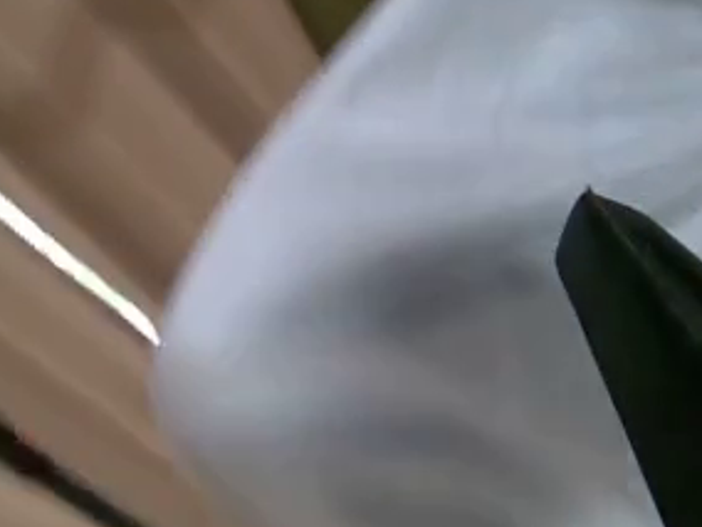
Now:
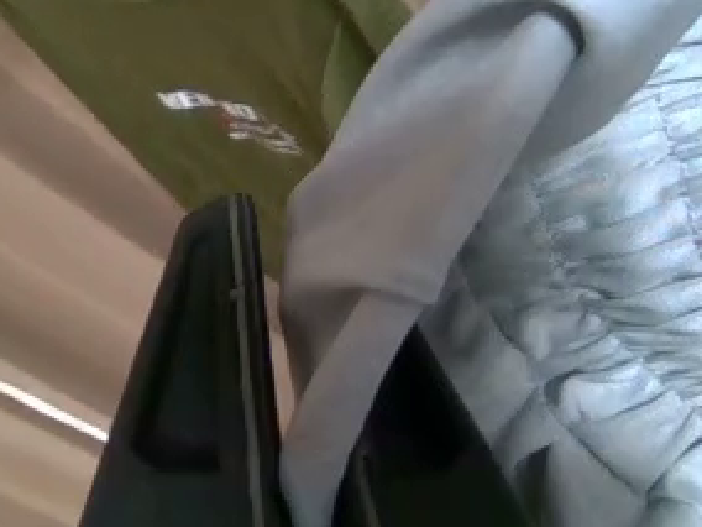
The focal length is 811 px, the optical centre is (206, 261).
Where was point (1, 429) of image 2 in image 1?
[111, 346]
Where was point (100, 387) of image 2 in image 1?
hidden
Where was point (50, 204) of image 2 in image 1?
[200, 148]
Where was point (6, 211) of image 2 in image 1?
[159, 147]
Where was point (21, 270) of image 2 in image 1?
[160, 205]
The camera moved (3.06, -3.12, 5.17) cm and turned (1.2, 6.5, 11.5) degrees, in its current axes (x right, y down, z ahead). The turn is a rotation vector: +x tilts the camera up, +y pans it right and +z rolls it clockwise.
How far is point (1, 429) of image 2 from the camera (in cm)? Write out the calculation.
Match in image 1: (111, 346)
Lens distortion: small
Corrected for the turn = (111, 346) rotated by (-1.2, -6.5, -11.5) degrees = (37, 392)
Shift in y = 392 - 429 = -37 px
Pixels from centre = 392 - 261 = 131 px
Depth = (focal length · move down - pixels from centre · move ahead) / shift = (811 · (-3.12) - 131 · 5.17) / (-37) = (-2530.32 - 677.27) / (-37) = -3207.59 / (-37) = 86.7 cm
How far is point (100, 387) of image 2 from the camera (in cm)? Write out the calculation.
Match in image 1: hidden, so can't triangulate
Estimated depth ≈ 92.7 cm
